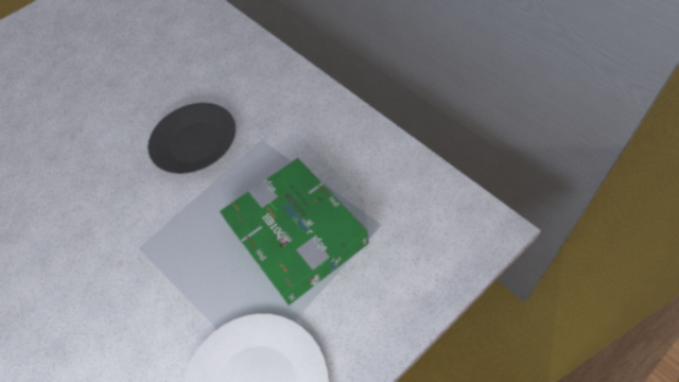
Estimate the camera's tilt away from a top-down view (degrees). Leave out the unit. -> 33
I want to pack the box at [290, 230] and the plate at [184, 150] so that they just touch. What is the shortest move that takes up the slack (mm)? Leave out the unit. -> 129
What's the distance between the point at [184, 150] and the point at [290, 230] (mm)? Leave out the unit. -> 352
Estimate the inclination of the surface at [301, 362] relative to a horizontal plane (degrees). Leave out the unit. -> 16
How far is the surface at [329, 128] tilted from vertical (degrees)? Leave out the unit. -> 90
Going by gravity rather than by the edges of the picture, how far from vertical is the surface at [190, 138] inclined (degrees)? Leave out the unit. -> 90
